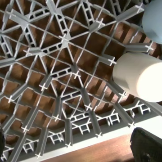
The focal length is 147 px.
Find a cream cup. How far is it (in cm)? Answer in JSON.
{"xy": [145, 77], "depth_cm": 19.4}
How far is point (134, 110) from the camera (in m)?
0.312
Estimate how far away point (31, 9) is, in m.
0.256
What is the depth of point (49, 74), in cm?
27.7
